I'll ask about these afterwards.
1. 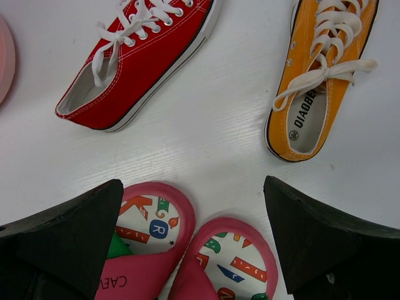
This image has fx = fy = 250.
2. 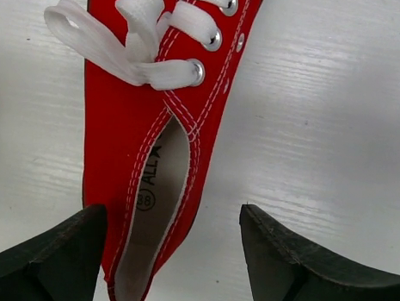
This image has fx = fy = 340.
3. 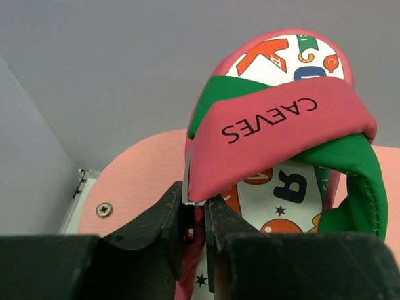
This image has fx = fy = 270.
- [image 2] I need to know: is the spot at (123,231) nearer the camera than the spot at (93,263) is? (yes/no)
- no
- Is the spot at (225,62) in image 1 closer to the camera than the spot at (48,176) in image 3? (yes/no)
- yes
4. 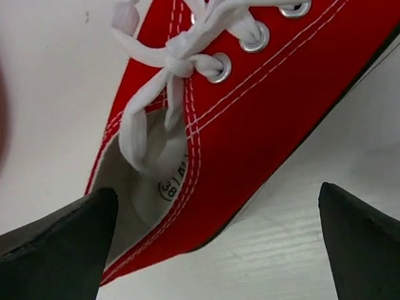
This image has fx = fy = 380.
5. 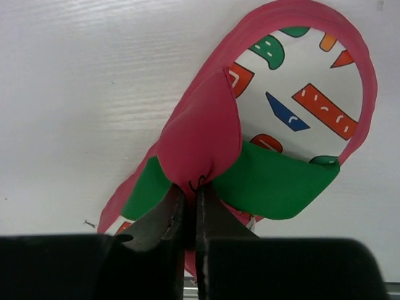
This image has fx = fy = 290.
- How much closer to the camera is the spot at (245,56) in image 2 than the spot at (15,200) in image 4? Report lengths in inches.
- 3.4 inches
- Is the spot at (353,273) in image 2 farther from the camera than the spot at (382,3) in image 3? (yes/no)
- no
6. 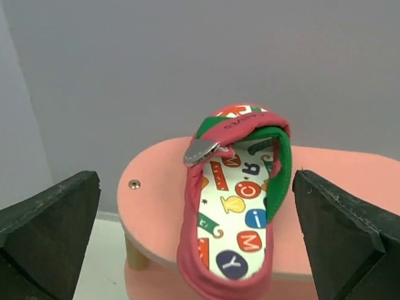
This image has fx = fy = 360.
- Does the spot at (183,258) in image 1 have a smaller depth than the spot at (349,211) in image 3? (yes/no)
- no
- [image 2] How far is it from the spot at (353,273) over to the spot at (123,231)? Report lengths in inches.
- 4.1 inches
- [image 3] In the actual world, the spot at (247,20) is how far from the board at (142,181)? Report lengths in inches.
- 8.0 inches
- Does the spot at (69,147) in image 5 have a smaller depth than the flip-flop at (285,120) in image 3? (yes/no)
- no
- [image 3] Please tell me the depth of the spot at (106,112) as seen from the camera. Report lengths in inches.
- 17.6 inches
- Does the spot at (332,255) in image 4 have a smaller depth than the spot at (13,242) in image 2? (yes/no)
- yes
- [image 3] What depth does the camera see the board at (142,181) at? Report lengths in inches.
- 8.7 inches
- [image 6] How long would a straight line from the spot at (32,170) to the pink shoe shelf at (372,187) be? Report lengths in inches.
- 21.8 inches
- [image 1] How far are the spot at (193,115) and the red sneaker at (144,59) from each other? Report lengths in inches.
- 3.4 inches
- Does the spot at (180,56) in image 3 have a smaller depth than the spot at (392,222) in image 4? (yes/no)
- no
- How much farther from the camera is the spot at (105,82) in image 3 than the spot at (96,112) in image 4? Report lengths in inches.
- 6.6 inches
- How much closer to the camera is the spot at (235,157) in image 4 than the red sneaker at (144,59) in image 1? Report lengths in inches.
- 5.1 inches
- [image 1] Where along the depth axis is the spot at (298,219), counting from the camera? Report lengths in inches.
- 3.8 inches
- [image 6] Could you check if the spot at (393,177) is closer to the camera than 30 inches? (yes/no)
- yes
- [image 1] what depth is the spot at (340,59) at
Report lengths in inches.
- 9.4 inches
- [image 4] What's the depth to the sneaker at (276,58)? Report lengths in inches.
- 4.5 inches
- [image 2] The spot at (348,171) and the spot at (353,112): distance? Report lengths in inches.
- 1.4 inches
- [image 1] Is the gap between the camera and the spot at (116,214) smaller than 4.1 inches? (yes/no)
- no
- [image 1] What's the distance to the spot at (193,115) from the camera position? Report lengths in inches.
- 12.1 inches
